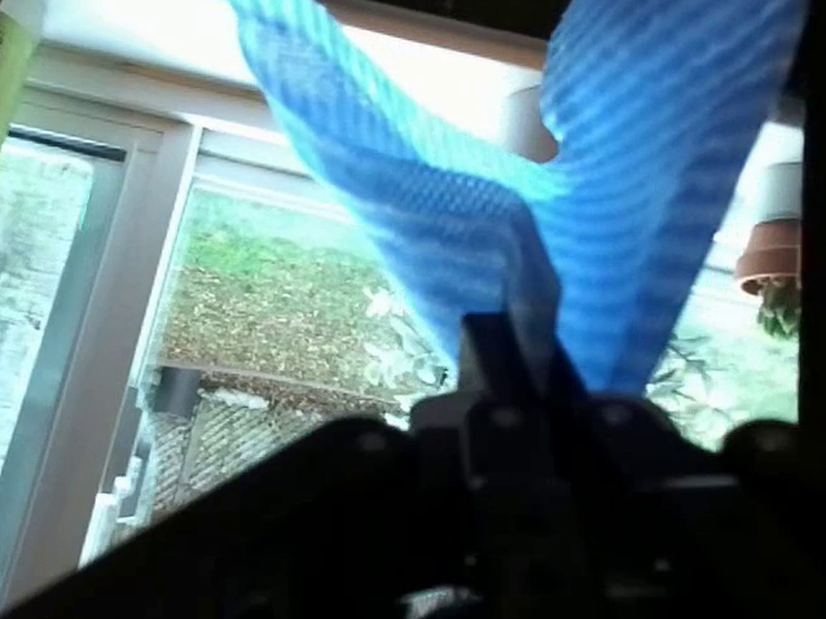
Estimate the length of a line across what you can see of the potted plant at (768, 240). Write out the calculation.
True size ≈ 9.1 cm
Endpoints: (768, 167), (768, 334)
Size in the image = 334 - 167 = 167 px
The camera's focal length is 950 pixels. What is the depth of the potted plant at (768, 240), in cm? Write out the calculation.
Distance = focal length * true size / size in the image = 950 * 9.1 / 167 = 51.8 cm
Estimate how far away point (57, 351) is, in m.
0.54
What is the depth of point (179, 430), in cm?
56.1
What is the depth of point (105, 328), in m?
0.53
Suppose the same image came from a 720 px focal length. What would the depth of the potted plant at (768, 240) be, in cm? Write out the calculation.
Distance = focal length * true size / size in the image = 720 * 9.1 / 167 = 39.2 cm
